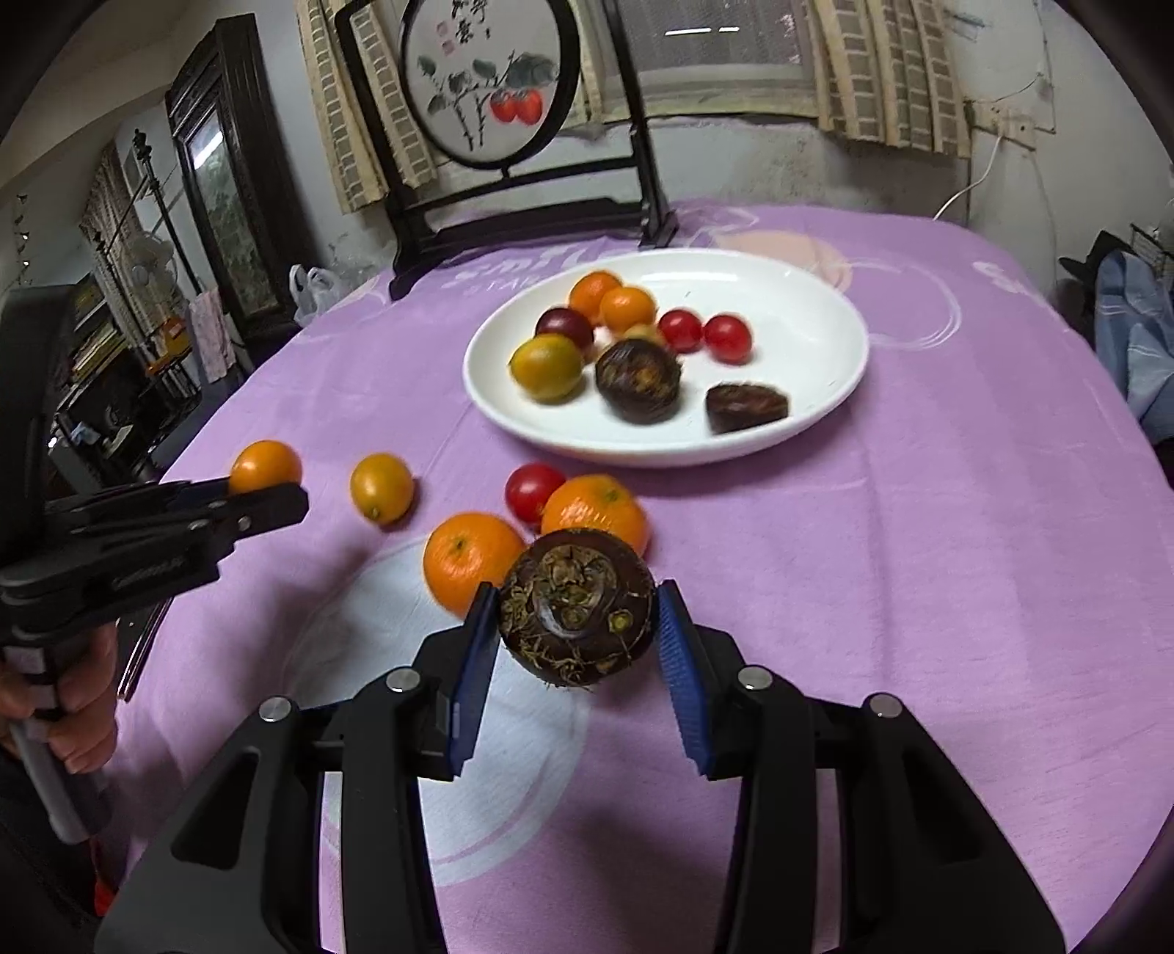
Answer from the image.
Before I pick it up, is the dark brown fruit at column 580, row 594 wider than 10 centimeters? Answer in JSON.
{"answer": false}
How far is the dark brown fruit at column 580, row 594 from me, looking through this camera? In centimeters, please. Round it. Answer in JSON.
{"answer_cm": 11}
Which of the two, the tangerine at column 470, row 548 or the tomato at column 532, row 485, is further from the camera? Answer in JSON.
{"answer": "tomato"}
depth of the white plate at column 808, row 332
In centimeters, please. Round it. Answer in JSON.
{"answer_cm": 26}
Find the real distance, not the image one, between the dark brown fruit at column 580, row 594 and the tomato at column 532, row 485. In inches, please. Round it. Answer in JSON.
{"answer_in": 4}
